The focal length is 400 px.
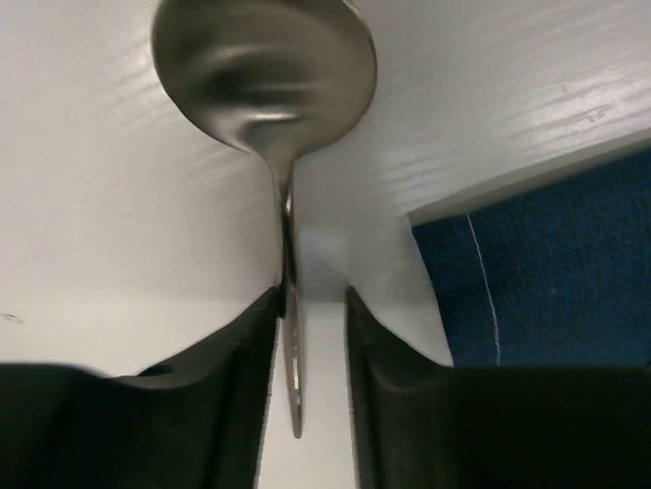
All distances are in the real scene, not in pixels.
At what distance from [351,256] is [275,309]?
3.4cm

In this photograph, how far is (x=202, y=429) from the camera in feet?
0.218

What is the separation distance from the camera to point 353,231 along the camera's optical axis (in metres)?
0.129

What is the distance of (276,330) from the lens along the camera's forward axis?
0.152 m

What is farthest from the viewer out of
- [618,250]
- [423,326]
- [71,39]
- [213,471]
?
[423,326]

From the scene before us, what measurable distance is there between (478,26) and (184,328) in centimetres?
14.2

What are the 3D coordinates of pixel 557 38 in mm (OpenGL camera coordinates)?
(55, 50, -93)

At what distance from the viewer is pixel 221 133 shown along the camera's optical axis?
10.2 cm

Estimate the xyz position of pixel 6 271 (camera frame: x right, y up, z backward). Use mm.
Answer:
(-114, -8, -141)

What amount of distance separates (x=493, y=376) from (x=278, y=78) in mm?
82

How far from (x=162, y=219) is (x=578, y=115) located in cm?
12.3

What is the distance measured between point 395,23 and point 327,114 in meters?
0.026

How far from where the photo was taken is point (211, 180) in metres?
0.118

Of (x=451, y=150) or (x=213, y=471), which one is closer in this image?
(x=213, y=471)

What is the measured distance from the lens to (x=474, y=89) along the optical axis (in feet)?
0.330

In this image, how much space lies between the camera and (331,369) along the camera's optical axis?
177mm

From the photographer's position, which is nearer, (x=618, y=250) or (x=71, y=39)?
(x=71, y=39)

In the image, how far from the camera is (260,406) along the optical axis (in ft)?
0.400

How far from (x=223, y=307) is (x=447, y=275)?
0.083 metres

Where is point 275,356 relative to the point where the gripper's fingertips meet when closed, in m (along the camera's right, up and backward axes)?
(-0.015, -0.029, -0.021)

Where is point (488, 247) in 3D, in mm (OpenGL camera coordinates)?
(52, 0, -127)

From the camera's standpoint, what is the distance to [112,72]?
0.099 m

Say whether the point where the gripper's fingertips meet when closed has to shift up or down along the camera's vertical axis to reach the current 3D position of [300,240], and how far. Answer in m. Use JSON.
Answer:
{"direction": "up", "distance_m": 0.019}

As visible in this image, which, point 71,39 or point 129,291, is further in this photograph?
point 129,291

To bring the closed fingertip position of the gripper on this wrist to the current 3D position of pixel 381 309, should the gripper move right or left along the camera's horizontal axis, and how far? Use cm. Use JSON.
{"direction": "right", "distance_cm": 2.7}

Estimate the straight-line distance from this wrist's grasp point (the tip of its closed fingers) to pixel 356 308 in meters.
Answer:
0.031

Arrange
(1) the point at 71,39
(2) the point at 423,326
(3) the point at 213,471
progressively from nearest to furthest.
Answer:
(3) the point at 213,471 < (1) the point at 71,39 < (2) the point at 423,326
